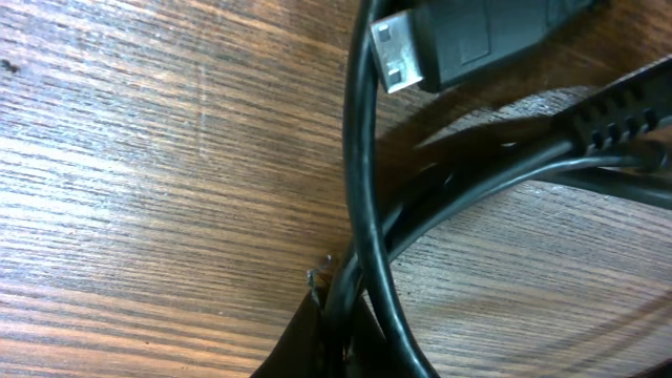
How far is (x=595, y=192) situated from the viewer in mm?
89

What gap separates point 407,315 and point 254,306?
46mm

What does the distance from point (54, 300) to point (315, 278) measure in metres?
0.067

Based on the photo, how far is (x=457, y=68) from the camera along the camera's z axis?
5.5 cm

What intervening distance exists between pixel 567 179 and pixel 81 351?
136 millimetres

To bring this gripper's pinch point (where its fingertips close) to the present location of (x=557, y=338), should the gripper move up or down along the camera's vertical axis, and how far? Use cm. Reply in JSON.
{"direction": "down", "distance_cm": 1.8}

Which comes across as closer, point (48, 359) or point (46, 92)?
point (46, 92)

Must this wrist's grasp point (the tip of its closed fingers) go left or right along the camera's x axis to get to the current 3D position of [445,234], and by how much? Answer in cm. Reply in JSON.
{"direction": "right", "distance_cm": 3.0}

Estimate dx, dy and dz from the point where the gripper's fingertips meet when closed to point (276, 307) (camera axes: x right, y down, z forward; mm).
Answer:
(-16, -1, 1)

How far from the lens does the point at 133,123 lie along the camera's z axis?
0.067 meters

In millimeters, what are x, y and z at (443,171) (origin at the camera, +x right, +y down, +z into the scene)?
(23, -4, 74)

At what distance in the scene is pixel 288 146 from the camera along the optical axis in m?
0.073

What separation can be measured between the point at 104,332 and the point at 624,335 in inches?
6.74

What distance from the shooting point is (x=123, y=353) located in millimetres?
99

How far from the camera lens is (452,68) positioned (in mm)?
55

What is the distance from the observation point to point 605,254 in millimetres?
100

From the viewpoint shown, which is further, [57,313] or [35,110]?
[57,313]

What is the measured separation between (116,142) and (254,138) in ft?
0.091

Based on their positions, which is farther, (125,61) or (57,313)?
(57,313)

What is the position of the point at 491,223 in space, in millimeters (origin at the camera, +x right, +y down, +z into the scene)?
(41, 9, 90)

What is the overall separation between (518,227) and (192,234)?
84 millimetres

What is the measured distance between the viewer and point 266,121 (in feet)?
0.230

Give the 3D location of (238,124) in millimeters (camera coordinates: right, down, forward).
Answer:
(-20, -13, 70)

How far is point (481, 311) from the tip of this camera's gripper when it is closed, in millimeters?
48

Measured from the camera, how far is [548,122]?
3.05 inches
